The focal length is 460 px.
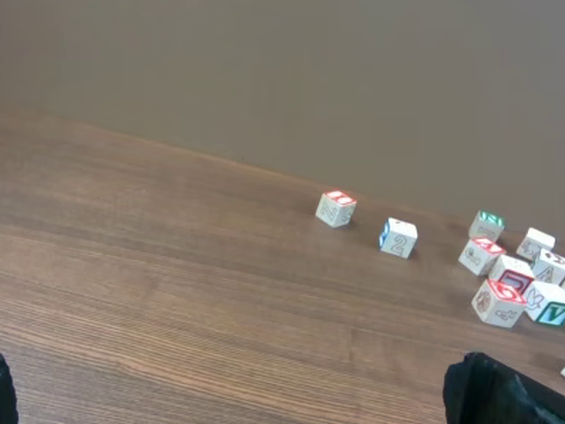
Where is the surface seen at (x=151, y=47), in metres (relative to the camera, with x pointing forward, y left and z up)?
(0.561, 0.163, 0.204)

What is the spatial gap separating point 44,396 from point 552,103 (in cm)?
60.9

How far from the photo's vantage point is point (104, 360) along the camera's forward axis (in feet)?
0.94

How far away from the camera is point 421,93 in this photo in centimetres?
57.9

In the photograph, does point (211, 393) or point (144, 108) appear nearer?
point (211, 393)

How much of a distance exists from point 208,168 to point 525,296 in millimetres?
376

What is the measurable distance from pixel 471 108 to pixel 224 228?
344 mm

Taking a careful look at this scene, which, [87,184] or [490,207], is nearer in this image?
[87,184]

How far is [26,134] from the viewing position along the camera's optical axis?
52.7cm

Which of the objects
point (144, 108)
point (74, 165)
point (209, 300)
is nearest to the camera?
point (209, 300)

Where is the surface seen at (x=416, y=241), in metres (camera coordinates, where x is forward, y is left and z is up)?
(0.558, -0.154, -0.034)

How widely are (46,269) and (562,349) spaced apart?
457 millimetres

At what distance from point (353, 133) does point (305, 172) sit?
0.271 feet

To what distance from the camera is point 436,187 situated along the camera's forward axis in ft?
2.10

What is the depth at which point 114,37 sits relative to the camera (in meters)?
0.56

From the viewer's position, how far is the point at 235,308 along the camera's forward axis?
1.200ft

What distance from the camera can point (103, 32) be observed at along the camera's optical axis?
0.55 metres

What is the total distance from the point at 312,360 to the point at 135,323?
131 millimetres

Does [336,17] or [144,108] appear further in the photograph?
[144,108]

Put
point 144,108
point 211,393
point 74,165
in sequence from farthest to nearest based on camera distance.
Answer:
point 144,108
point 74,165
point 211,393

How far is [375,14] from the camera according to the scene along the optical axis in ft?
1.76

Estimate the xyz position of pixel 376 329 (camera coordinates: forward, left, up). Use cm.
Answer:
(39.4, -7.7, -9.8)

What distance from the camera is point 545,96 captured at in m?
0.58
